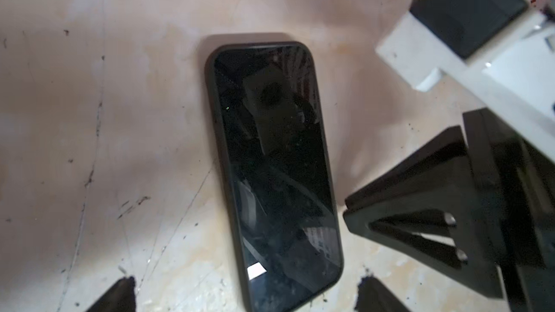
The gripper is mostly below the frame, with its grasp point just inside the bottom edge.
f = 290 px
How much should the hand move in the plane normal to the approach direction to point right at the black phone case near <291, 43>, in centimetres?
The in-plane displacement from the gripper axis to the black phone case near <291, 43> amounts to 3.1 centimetres right and 5.2 centimetres up.
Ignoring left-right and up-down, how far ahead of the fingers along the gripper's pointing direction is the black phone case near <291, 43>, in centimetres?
Moving straight along its axis, the tool tip reaches the level of the black phone case near <291, 43> after 12.5 centimetres.
